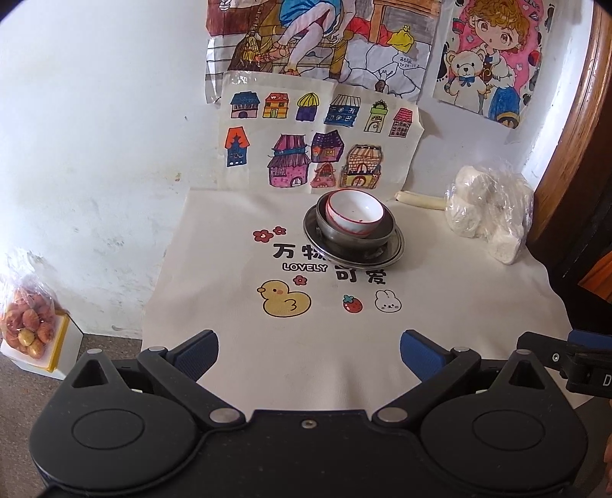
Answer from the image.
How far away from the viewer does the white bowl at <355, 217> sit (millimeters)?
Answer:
427 millimeters.
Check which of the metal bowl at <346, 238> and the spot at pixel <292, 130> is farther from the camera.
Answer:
The spot at pixel <292, 130>.
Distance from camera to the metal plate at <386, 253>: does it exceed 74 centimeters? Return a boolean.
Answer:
False
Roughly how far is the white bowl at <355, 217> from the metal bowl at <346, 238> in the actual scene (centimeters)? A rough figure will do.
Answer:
5 centimeters.
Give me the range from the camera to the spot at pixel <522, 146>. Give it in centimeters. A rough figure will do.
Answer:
51 centimeters.
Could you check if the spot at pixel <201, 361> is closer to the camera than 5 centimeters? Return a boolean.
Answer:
False
